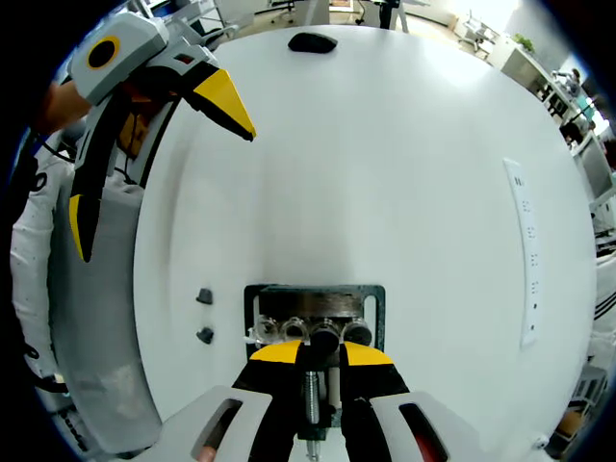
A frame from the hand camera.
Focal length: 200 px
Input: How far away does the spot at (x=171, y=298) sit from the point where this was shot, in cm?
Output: Estimated at 19.8cm.
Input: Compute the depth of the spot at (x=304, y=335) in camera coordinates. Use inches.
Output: It's about 5.4in away.
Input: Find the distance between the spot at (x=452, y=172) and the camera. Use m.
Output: Around 0.206m.
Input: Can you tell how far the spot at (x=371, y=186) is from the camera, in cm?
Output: The depth is 20.7cm.
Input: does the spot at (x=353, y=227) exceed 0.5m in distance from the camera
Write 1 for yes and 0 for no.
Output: 0
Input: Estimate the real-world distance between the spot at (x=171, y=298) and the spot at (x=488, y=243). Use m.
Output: It's about 0.399m.
